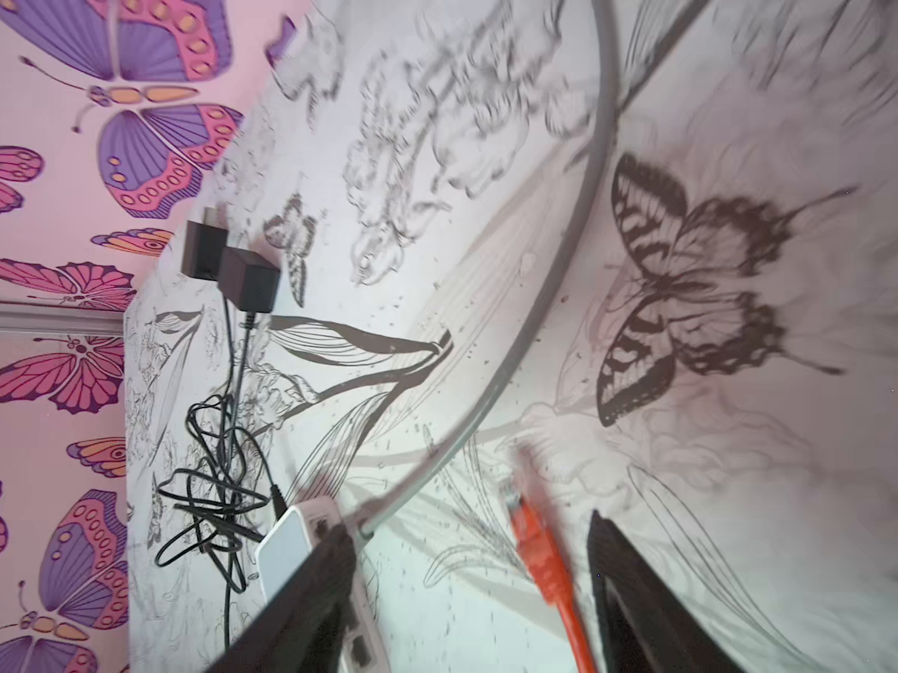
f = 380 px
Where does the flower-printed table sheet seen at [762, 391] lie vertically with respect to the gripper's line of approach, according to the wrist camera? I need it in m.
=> up by 0.022 meters
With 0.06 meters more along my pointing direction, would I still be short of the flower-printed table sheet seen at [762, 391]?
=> no
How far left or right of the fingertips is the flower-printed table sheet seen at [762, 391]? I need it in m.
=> right by 0.087 meters
